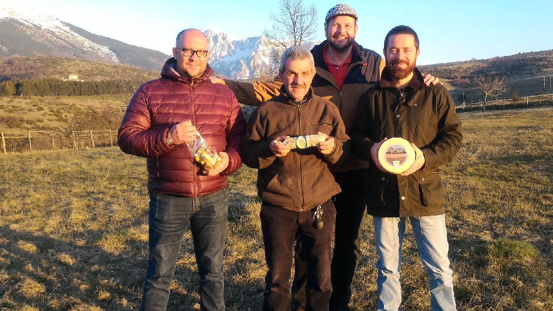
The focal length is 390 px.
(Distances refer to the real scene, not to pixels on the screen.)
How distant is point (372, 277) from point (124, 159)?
15054mm

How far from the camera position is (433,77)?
3.31 metres

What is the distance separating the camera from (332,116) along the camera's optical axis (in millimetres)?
3219

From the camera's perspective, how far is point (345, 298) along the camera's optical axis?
3.84m

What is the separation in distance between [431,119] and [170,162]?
2.11m

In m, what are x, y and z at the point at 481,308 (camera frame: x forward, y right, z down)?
(3.77, 1.99, 1.48)

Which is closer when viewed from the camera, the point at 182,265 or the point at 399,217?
the point at 399,217

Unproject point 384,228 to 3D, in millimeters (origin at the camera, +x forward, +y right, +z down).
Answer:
(3272, 901, 605)

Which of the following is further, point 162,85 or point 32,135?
point 32,135

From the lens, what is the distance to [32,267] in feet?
17.8

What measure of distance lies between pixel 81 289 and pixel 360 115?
12.5 ft

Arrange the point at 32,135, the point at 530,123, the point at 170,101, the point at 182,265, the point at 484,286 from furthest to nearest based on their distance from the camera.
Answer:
the point at 32,135
the point at 530,123
the point at 182,265
the point at 484,286
the point at 170,101

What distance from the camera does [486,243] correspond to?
5543 millimetres

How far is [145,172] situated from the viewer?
41.7 ft

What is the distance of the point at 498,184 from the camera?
9.19 metres

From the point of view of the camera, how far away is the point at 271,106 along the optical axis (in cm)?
319

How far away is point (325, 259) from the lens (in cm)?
335

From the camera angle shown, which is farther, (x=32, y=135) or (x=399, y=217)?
(x=32, y=135)

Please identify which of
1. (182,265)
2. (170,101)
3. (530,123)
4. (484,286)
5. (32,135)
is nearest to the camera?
(170,101)

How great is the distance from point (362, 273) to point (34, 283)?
3956mm

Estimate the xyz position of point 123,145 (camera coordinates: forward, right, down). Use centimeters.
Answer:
(305, -116, -8)

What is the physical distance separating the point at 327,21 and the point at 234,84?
1.07 meters

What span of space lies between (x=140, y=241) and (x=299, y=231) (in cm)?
375
